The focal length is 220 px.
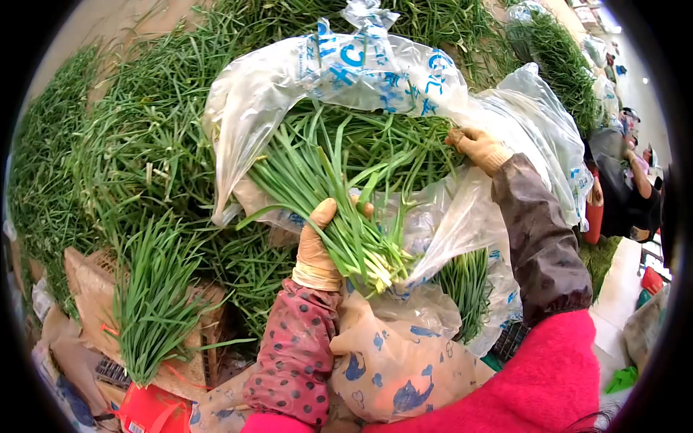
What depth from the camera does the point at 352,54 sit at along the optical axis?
1.010 feet

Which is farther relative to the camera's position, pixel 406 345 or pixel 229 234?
pixel 229 234

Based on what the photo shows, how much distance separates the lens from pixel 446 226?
1.033ft

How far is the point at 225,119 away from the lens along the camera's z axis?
266mm

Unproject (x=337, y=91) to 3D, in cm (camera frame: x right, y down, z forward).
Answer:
(-0.5, -22.7, 34.9)

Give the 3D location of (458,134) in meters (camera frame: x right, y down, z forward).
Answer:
(0.202, -0.145, 0.320)

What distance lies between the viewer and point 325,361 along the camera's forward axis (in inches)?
9.84

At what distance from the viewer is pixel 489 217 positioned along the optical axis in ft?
1.11

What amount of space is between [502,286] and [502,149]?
489 mm

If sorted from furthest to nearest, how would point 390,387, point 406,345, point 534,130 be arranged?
1. point 534,130
2. point 406,345
3. point 390,387

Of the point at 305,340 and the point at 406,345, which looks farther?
the point at 305,340

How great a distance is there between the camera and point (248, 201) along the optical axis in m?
0.31

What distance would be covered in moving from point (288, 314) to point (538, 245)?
0.35 m

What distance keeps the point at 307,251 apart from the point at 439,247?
0.600ft

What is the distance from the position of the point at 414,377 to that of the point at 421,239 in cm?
22.6

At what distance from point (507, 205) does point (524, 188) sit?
3.6cm

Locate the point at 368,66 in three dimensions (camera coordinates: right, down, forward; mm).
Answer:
(51, -270, 323)

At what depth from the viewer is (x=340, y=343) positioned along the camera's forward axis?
9.41 inches

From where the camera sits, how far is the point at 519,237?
0.24 meters

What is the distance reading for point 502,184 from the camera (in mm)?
260

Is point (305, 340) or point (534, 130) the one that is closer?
point (305, 340)

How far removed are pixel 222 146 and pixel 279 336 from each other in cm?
27.3

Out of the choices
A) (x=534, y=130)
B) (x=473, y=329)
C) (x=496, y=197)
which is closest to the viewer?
(x=496, y=197)
